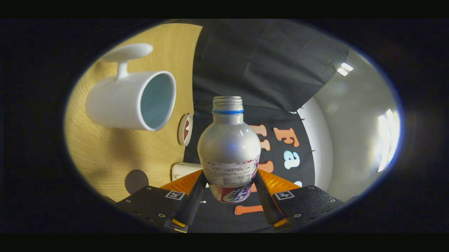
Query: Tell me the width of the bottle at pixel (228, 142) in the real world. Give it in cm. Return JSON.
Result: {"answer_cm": 5.9}
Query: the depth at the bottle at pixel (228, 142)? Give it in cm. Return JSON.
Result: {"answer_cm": 9.3}
